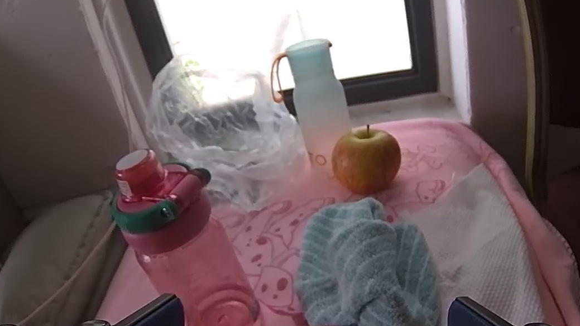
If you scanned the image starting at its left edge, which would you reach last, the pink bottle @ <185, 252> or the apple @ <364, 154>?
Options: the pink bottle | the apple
the apple
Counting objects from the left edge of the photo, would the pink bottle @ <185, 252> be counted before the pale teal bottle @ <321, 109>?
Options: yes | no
yes
